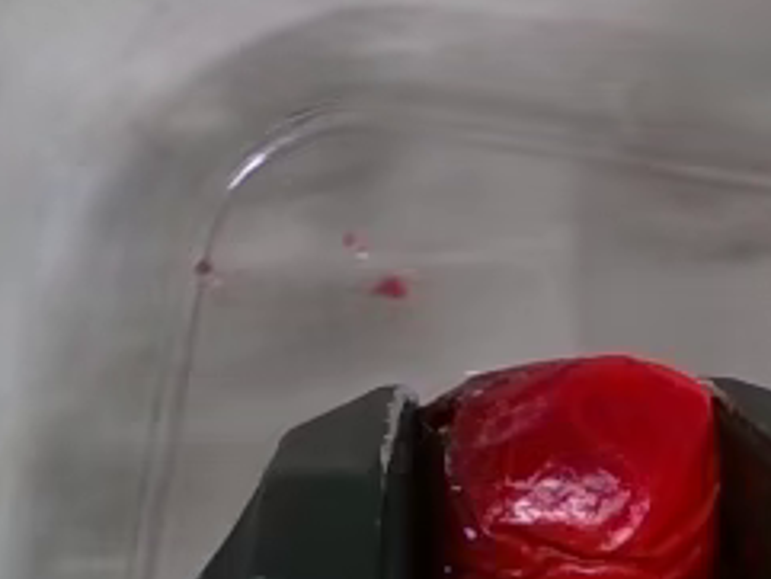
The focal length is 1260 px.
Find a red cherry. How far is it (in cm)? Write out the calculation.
Location: (577, 478)
Endpoints: (436, 529), (715, 529)
Span in pixels = 715 - 436 = 279 px
Physical span: about 1.9 cm
Distance from the camera = focal length * physical span / span in pixels = 1260 * 1.9 / 279 = 8.6 cm
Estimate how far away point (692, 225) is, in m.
0.131
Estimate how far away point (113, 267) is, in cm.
13.2
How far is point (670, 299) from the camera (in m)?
0.131
